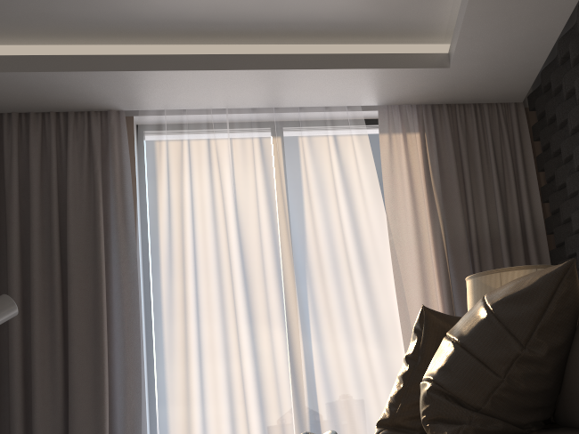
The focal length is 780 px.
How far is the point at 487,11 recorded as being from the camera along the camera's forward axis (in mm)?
3700

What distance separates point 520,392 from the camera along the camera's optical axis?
1.78m

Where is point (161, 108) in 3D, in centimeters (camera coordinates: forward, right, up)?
(470, -72, 63)

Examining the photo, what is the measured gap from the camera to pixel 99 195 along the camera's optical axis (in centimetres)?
453

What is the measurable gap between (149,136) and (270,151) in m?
0.69

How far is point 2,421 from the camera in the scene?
426 centimetres

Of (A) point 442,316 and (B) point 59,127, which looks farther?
(B) point 59,127

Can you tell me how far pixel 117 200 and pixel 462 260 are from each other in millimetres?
2011

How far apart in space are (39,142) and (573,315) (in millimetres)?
3561

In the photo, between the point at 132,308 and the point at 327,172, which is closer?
the point at 132,308

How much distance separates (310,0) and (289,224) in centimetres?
136

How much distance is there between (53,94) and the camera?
4440 millimetres

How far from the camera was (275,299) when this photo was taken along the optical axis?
15.1ft

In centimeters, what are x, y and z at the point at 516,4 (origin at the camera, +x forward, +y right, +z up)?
(365, 108, 101)

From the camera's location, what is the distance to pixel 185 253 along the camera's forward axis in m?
4.61

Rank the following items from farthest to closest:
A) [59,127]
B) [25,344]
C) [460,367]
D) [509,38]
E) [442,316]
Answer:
[59,127], [25,344], [509,38], [442,316], [460,367]

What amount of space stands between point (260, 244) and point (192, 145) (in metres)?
0.70

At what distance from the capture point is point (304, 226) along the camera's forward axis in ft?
15.3

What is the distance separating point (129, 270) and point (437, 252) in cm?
175

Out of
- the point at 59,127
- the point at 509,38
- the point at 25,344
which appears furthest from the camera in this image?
the point at 59,127

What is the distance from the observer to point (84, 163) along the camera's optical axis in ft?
15.1

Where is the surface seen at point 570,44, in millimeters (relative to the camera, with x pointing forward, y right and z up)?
(3811, 1407, 875)
